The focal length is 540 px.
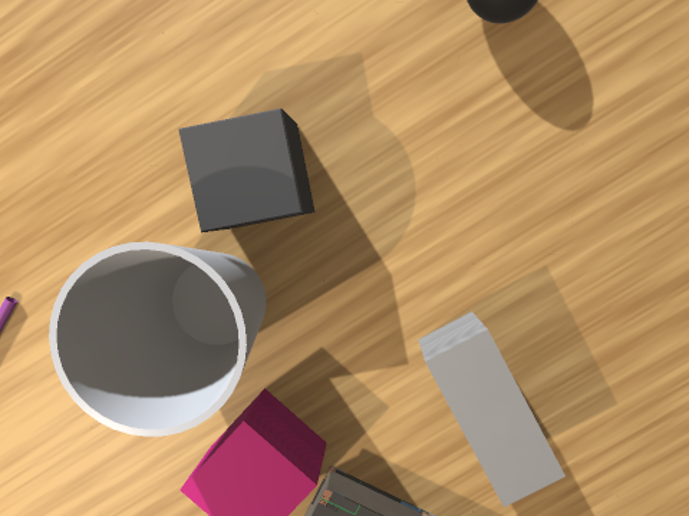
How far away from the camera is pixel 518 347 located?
0.301 meters

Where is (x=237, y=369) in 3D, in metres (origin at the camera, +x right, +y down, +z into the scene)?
(-0.042, 0.044, 0.216)

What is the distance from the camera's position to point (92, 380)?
231mm

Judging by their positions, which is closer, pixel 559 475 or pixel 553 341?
pixel 559 475

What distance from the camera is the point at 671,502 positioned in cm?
30.3

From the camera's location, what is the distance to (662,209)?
28.9cm

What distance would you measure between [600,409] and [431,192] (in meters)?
0.158

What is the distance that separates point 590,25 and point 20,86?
314 millimetres

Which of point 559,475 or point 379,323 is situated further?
point 379,323

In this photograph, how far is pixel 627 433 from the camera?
30.1cm

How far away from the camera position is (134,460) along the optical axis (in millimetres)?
322

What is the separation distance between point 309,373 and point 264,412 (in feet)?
0.115

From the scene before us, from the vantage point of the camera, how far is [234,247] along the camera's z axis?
30.6 centimetres

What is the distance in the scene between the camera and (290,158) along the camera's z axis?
25.1cm

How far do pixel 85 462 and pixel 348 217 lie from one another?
0.212m

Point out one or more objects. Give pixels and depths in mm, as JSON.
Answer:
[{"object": "cup", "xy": [155, 334], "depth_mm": 285}, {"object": "cube", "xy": [259, 463], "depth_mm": 266}, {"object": "block", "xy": [490, 409], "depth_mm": 259}]

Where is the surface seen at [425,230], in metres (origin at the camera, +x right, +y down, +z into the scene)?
(0.045, -0.016, 0.298)
